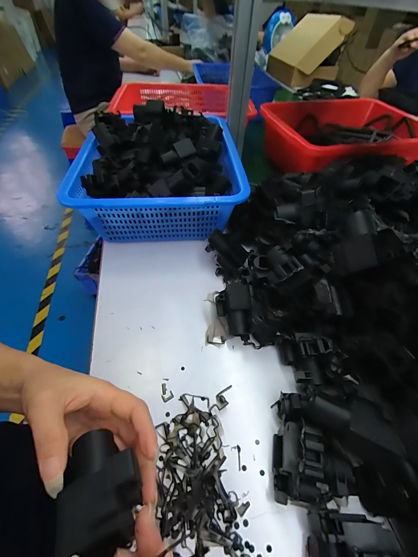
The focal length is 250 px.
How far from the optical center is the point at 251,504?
247mm

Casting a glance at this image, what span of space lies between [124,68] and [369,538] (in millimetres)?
2165

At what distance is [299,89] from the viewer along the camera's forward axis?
1287mm

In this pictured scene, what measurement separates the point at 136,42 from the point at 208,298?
4.979ft

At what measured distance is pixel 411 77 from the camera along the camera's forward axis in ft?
3.735

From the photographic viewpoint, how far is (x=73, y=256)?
4.965ft

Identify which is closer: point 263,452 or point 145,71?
point 263,452

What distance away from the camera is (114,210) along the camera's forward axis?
397 mm

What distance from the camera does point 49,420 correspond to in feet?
0.587

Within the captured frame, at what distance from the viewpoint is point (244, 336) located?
36.0 cm

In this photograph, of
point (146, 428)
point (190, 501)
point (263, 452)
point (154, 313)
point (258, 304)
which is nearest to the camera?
point (146, 428)

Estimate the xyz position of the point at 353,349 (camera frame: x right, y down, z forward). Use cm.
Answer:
(16.3, 8.0, 27.8)

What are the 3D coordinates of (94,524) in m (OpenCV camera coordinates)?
(-0.065, 0.139, 0.140)

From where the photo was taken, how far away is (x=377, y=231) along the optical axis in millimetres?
276

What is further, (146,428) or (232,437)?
(232,437)

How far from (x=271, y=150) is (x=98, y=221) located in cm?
62.9

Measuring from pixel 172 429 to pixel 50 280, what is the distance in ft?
4.596

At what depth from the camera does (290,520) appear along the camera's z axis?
0.790 ft

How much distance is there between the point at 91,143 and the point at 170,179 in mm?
264

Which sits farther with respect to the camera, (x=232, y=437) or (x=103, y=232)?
(x=103, y=232)

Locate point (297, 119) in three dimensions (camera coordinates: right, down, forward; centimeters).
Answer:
(27.1, -48.7, 75.6)

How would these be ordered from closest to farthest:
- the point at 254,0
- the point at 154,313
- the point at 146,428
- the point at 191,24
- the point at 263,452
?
the point at 146,428 < the point at 263,452 < the point at 154,313 < the point at 254,0 < the point at 191,24

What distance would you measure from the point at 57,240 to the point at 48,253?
0.104 m
